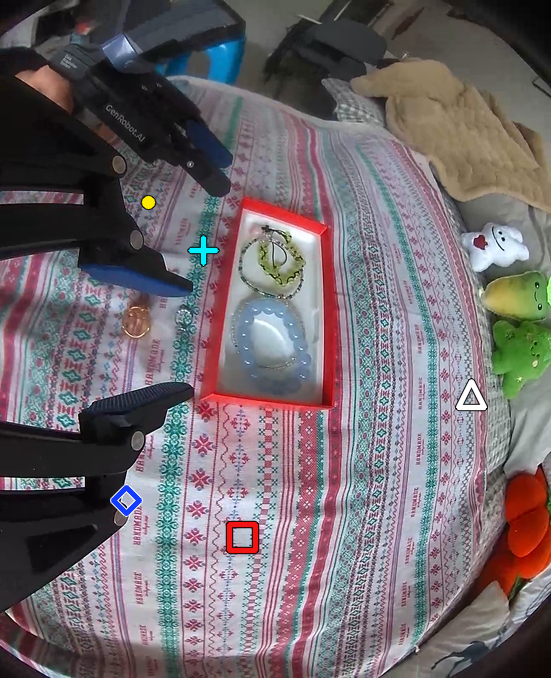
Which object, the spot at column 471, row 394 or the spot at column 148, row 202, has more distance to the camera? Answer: spot at column 471, row 394
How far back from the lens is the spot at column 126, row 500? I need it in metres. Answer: 0.160
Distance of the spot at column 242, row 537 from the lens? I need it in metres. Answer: 0.178
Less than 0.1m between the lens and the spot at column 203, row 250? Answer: No.
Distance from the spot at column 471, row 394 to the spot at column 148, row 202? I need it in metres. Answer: 0.489
